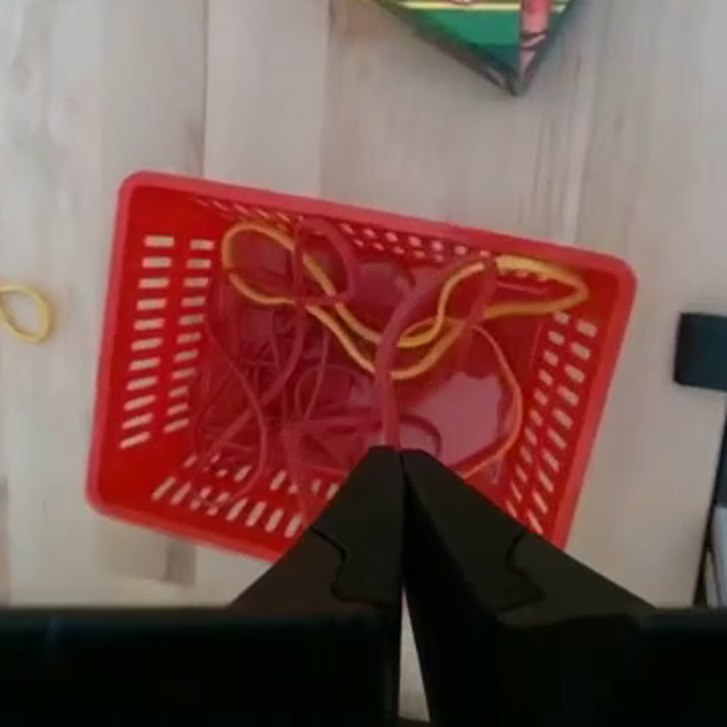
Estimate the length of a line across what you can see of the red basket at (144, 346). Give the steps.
Physical size ≈ 15.1 cm
Edge pixels: (102, 345), (594, 435)
Size in the image = √((594 - 102)² + (435 - 345)²) = 500 px
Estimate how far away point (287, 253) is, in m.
0.24
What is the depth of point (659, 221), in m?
0.22
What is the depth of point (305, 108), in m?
0.24
